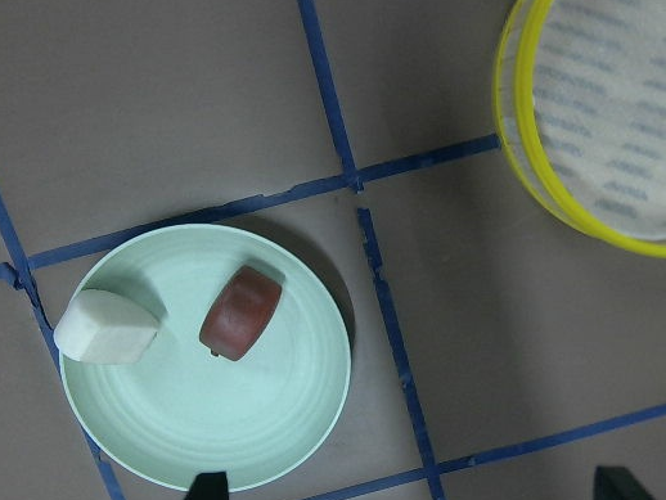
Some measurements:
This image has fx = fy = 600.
Pixel (561, 145) has a depth from the camera of 38 cm.
The picture puts pixel (514, 287) at a depth of 43 cm.
The camera is separated from pixel (403, 315) by 44 cm.
